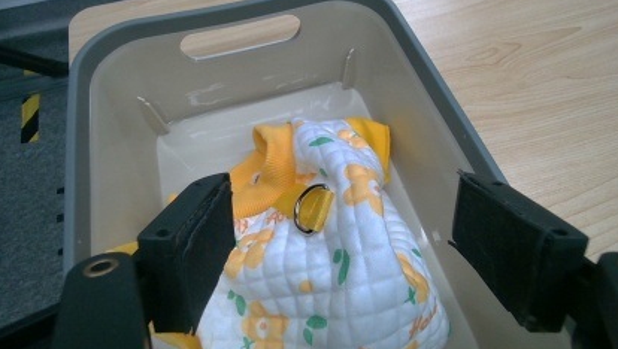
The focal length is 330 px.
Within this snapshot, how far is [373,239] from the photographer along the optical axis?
0.427 ft

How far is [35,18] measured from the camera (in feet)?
3.73

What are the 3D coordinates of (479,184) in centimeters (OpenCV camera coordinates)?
(4.7, 0.3, 8.8)

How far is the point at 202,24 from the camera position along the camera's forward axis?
20.4cm

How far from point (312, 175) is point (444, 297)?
121 mm

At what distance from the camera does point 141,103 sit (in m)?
0.23

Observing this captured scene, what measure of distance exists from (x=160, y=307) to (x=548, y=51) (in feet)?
1.25

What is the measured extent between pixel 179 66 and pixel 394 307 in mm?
204

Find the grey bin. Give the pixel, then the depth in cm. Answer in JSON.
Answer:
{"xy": [435, 108], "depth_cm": 18.2}

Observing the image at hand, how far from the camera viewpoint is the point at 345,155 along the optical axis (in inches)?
6.38

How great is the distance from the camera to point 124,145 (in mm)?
206

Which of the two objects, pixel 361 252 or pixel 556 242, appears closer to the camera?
pixel 556 242

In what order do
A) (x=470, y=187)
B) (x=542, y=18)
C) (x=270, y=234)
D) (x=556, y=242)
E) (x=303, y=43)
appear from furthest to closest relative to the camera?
1. (x=542, y=18)
2. (x=303, y=43)
3. (x=270, y=234)
4. (x=470, y=187)
5. (x=556, y=242)

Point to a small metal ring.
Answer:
(314, 209)

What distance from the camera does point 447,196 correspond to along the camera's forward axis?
0.19m

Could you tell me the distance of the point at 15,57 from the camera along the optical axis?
957 millimetres

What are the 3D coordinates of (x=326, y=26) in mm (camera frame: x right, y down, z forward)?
(12, -107, 232)

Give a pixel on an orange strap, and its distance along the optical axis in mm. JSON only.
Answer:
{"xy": [273, 170], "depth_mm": 198}

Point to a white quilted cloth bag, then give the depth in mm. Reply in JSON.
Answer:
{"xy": [330, 294], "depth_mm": 138}

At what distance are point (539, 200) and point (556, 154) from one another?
4.7cm

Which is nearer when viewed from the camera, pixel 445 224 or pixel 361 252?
pixel 361 252
